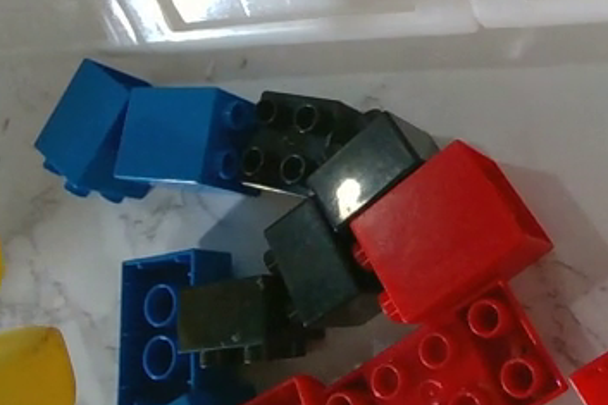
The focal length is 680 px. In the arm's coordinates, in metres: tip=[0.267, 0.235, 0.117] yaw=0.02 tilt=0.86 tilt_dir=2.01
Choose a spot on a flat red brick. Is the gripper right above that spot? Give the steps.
Flat red brick: at (443, 385)
Spot straight below the gripper: (555, 356)
Error right in the image ≈ -0.028 m
Error up in the image ≈ -0.007 m
Image right, in the arm's axes = (cos(yaw), sin(yaw)) = (cos(0.02), sin(0.02)) = (1.000, 0.020)
Image up, in the arm's axes = (-sin(yaw), cos(yaw)) = (-0.020, 1.000)
Move = error right × image right + error up × image up = -0.028 × (1.000, 0.020) + (-0.007) × (-0.020, 1.000) = (-0.028, -0.008) m
Goal = tip + move = (0.267, 0.235) + (-0.028, -0.008) = (0.239, 0.227) m
Distance to move = √((-0.028)² + (-0.008)²) = 0.029 m
Lined up (within 0.02 m)? 0.029 ≥ 0.02, so no
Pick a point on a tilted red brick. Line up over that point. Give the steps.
Tilted red brick: at (443, 230)
Spot straight below the gripper: (555, 356)
Error right in the image ≈ -0.022 m
Error up in the image ≈ 0.030 m
Image right, in the arm's axes = (cos(yaw), sin(yaw)) = (cos(0.02), sin(0.02)) = (1.000, 0.020)
Image up, in the arm's axes = (-sin(yaw), cos(yaw)) = (-0.020, 1.000)
Move = error right × image right + error up × image up = -0.022 × (1.000, 0.020) + 0.030 × (-0.020, 1.000) = (-0.023, 0.030) m
Goal = tip + move = (0.267, 0.235) + (-0.023, 0.030) = (0.244, 0.265) m
Distance to move = √((-0.023)² + 0.030²) = 0.038 m
Already lined up (within 0.02 m)? 0.038 ≥ 0.02, so no
